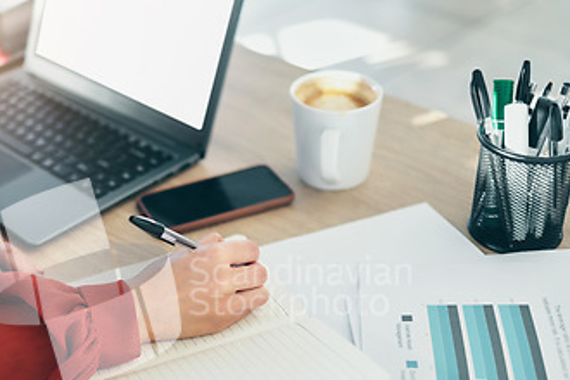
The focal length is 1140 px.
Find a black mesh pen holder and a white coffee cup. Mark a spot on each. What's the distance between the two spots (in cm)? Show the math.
Black mesh pen holder: at (522, 196), depth: about 81.3 cm
White coffee cup: at (335, 126), depth: about 88.7 cm
Difference in the image plane: about 13.6 cm
Depth difference = 88.7 - 81.3 = 7.4 cm
Total distance = sqrt(difference in the image plane^2 + depth difference^2) = sqrt(13.6^2 + 7.4^2) = 15.5 cm
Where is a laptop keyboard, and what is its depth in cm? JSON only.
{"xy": [59, 135], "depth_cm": 98.5}
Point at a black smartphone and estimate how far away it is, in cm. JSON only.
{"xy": [216, 199], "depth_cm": 91.1}
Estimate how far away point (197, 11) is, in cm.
90.6
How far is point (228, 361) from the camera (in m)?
0.74
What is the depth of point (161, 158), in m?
0.95
